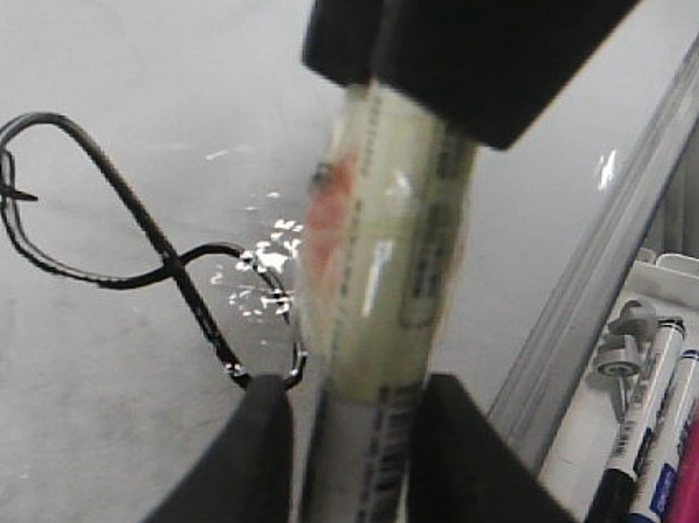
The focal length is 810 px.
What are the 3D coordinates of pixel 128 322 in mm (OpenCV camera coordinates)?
(-52, 14, 193)

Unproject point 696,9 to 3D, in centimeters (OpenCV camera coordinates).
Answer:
(18.8, -13.7, 43.6)

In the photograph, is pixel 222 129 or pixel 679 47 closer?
pixel 222 129

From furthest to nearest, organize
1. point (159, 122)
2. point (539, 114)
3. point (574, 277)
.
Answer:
point (574, 277) → point (159, 122) → point (539, 114)

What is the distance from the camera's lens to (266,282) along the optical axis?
0.716ft

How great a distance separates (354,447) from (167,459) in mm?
91

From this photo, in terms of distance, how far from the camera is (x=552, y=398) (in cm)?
25.4

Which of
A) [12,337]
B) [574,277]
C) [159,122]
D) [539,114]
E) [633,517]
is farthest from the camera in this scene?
[633,517]

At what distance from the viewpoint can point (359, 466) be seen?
106 mm

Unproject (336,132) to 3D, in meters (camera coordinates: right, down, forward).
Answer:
(-0.002, -0.019, 0.119)

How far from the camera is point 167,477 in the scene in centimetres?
18.3

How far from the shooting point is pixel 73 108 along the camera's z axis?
206mm

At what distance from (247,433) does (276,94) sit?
0.17m

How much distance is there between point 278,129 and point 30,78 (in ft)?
0.23

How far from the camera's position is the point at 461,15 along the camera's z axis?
91 millimetres

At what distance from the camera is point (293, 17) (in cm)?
26.2

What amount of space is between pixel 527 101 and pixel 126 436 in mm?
124

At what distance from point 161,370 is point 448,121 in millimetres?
120

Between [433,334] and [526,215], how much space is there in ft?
0.64

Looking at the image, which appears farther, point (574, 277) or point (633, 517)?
point (633, 517)

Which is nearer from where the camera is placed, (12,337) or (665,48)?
(12,337)

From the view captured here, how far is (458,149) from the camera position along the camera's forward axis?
9.8 cm

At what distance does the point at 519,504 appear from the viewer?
8.3cm
